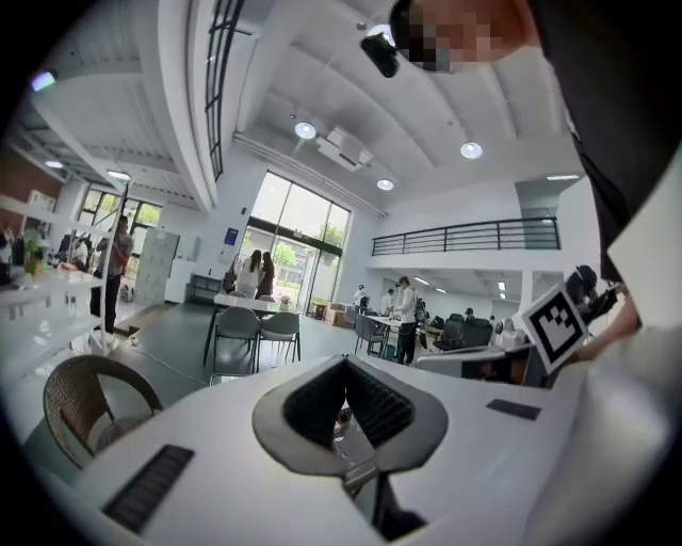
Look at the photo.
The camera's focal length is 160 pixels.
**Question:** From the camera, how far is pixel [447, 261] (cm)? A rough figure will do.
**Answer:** 412 cm or so.

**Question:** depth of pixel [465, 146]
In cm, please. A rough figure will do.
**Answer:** Its depth is about 272 cm.

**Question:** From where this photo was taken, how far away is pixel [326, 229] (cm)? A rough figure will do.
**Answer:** Approximately 580 cm.

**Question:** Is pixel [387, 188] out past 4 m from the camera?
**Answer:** Yes

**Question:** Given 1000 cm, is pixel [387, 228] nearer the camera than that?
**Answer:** Yes

